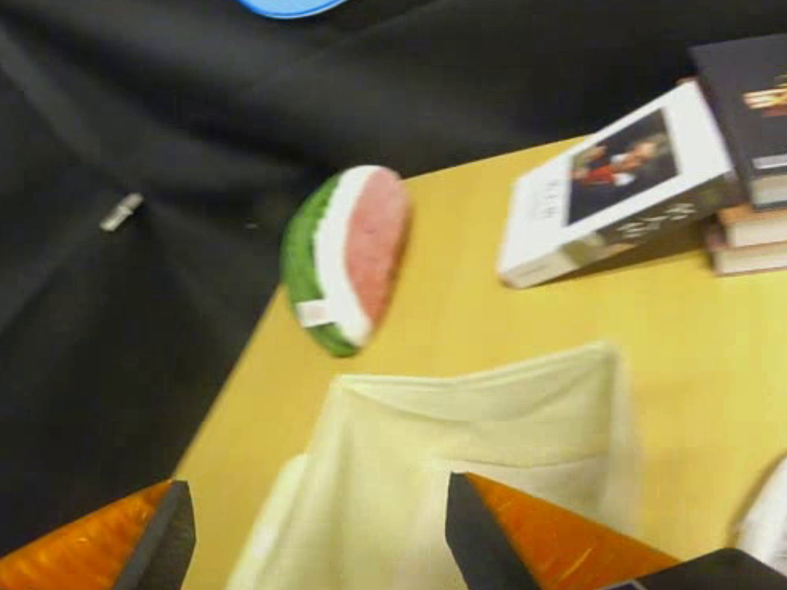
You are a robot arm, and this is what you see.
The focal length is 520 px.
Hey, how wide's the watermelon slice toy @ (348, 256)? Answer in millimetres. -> 137 millimetres.
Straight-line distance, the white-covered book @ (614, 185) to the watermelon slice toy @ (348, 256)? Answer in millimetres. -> 298 millimetres.
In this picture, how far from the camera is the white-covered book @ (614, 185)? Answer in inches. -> 17.1 inches.
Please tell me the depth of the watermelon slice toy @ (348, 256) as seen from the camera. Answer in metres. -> 0.581 metres.
